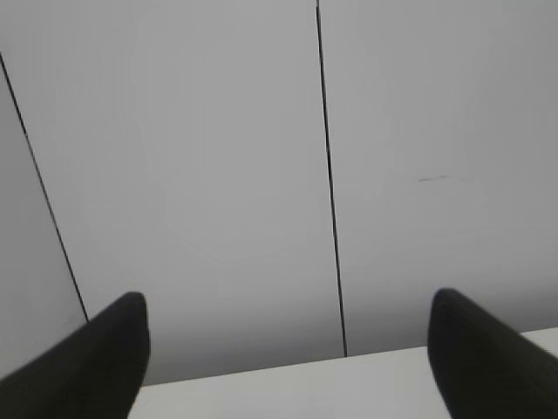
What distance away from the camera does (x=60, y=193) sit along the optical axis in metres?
0.595

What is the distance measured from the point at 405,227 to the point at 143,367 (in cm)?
54.8

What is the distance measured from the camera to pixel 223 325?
2.179ft

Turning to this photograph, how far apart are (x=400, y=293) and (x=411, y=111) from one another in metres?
0.272

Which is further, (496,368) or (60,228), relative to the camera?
(60,228)

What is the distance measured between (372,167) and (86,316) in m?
0.489

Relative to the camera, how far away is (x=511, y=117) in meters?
0.563

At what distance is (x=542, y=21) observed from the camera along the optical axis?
0.526m

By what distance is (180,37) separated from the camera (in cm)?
52.8

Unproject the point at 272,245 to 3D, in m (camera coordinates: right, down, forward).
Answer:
(-0.010, 0.073, 0.622)

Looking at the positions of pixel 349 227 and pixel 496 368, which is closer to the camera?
pixel 496 368

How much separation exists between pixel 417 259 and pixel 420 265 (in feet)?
0.039

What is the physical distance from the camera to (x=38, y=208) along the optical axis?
0.590 metres

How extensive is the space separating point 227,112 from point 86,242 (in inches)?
11.02

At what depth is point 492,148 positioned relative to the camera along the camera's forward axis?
576 mm

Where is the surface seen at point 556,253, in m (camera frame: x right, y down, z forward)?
(0.403, 0.084, 0.628)

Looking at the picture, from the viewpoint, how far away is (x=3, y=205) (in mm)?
531

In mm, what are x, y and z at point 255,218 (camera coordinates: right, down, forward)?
(-33, 33, 608)

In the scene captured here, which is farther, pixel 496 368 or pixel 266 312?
pixel 266 312

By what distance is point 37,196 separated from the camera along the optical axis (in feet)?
1.927

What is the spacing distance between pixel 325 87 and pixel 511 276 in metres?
0.394
